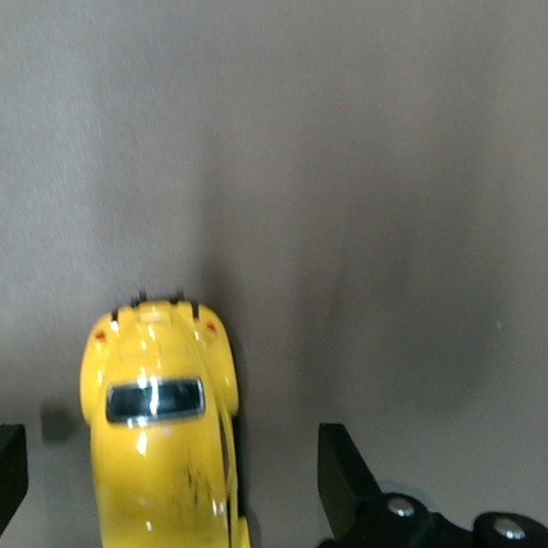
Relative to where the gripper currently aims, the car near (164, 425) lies 0.0 inches left and 0.7 inches up.
